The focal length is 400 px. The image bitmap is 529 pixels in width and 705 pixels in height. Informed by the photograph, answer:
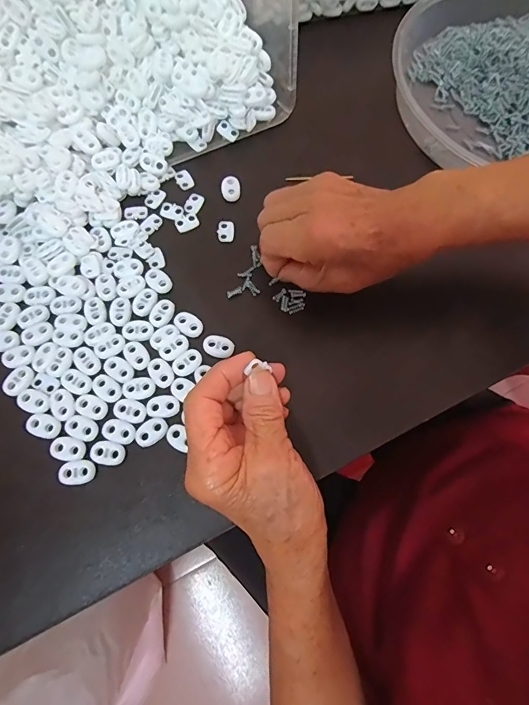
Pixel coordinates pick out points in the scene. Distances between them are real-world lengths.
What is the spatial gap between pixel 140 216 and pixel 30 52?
0.153 meters

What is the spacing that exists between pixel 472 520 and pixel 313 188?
0.254 metres

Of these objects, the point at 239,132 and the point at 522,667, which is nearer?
the point at 522,667

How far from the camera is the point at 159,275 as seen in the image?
1.023ft

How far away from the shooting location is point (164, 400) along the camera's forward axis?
282 mm

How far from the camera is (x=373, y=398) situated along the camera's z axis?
28.8 centimetres

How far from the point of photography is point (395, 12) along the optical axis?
0.419 m

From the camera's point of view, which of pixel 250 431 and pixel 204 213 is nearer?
pixel 250 431

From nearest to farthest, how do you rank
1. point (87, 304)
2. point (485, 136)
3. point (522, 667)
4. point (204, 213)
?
1. point (522, 667)
2. point (87, 304)
3. point (204, 213)
4. point (485, 136)

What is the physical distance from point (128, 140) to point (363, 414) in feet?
0.953

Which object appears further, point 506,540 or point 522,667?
point 506,540

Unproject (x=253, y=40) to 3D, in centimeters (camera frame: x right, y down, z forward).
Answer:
(-0.9, -25.9, 33.6)

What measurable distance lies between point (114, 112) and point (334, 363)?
277 millimetres

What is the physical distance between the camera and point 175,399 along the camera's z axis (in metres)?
0.282

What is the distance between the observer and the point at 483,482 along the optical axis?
30.7cm

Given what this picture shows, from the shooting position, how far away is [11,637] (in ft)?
0.779

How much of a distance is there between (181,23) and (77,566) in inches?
16.24

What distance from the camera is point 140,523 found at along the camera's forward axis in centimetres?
26.0

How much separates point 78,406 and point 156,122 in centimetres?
24.0

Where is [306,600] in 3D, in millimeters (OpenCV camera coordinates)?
(23, 139, 226)

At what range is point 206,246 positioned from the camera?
12.80 inches

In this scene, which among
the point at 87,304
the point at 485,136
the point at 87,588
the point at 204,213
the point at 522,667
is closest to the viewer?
the point at 522,667

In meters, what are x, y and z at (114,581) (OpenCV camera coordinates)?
(-0.091, 0.140, 0.247)
